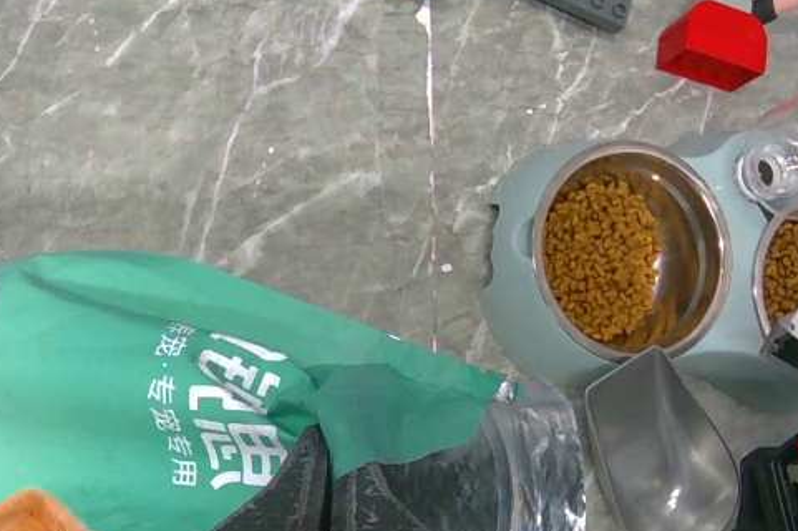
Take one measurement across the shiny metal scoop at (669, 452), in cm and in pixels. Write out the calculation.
Physical span ≈ 7.7 cm
Edge pixels: (605, 492), (714, 425)
Span in the image = sqrt((714 - 605)^2 + (492 - 425)^2) = 128 px
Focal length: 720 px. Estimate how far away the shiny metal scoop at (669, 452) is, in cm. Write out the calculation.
Distance = focal length * physical span / span in the image = 720 * 7.7 / 128 = 43.3 cm
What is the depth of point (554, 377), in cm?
45.0
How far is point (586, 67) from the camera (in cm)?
48.2
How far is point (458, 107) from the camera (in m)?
0.457
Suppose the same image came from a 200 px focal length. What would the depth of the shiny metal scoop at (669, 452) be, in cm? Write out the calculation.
Distance = focal length * physical span / span in the image = 200 * 7.7 / 128 = 12.0 cm
